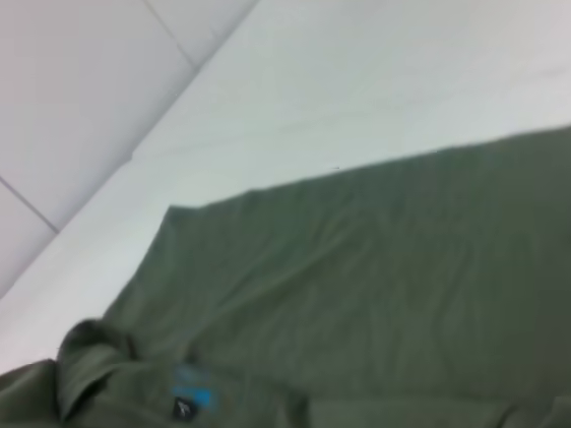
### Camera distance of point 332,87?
28.1 in

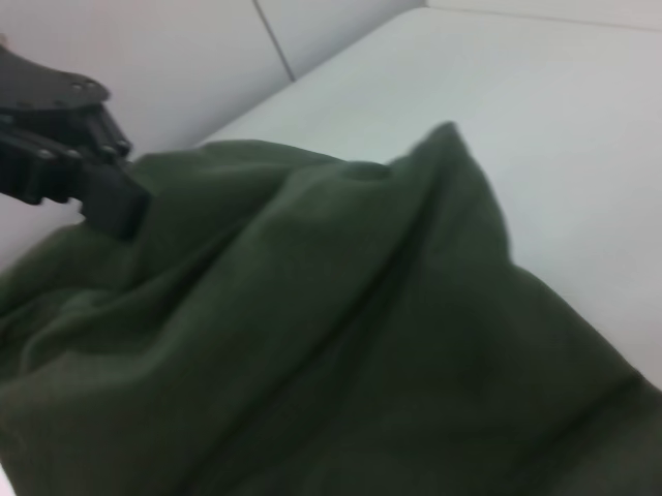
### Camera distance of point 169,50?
25.7 in

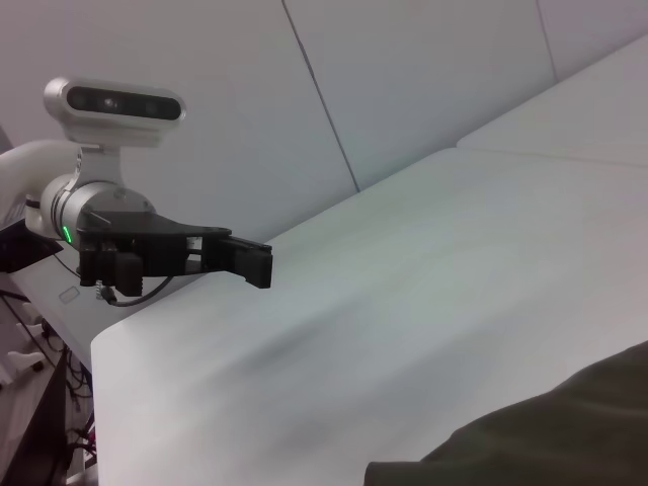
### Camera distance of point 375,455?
15.8 in

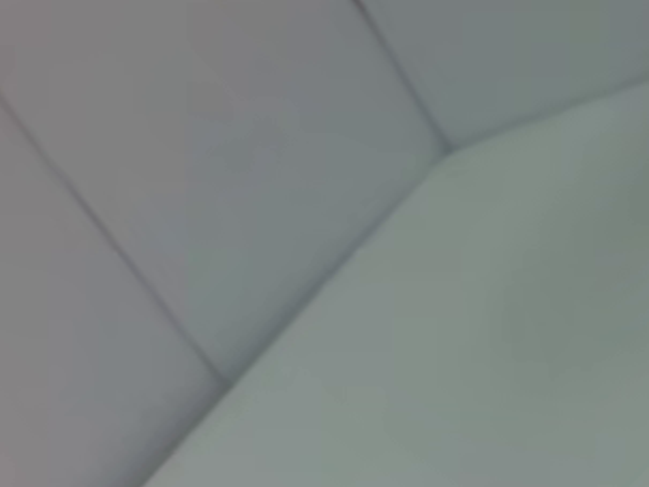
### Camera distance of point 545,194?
41.9 in

